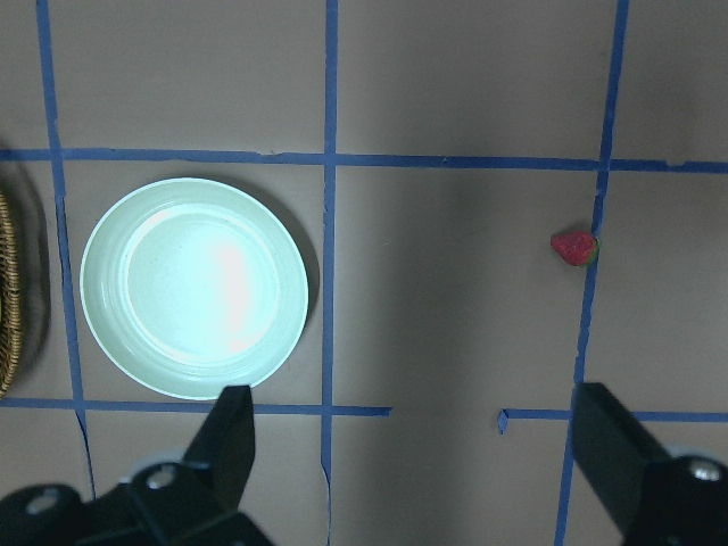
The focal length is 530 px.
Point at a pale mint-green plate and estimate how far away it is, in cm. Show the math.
Pixel: (196, 289)
Opposite edges: (88, 321), (299, 254)
Span in the image = √((299 - 88)² + (321 - 254)²) = 221 px
Physical span ≈ 19.9 cm
Distance = focal length · physical span / span in the image = 530 · 19.9 / 221 = 47.7 cm
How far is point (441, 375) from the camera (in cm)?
50.5
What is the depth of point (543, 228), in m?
0.475
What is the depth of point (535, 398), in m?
0.510
